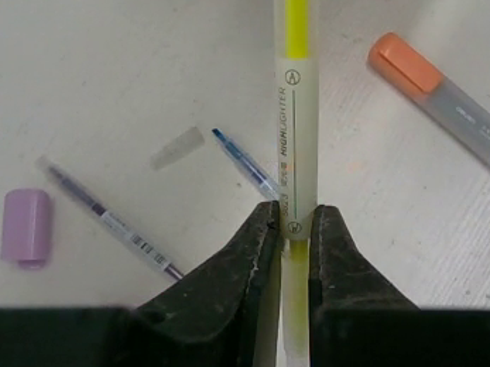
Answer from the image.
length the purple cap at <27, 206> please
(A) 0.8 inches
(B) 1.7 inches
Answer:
(B) 1.7 inches
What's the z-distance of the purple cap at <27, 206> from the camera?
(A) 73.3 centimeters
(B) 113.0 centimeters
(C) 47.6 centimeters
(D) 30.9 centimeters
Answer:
(D) 30.9 centimeters
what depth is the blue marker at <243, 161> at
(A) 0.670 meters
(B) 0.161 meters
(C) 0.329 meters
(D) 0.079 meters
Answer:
(C) 0.329 meters
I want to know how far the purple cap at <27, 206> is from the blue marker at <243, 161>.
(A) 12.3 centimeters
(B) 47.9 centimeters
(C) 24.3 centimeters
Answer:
(A) 12.3 centimeters
